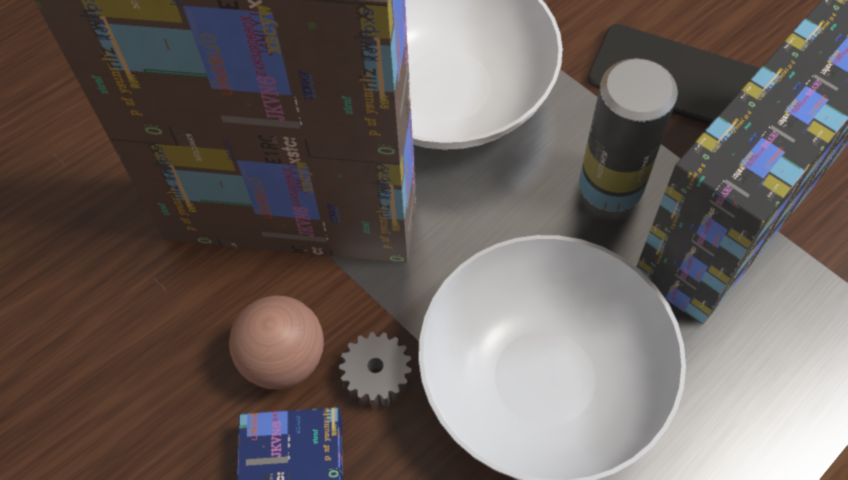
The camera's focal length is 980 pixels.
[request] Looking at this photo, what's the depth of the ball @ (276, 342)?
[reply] 67.2 centimeters
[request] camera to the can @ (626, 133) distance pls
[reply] 68.7 centimeters
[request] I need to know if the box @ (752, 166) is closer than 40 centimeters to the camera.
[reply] No
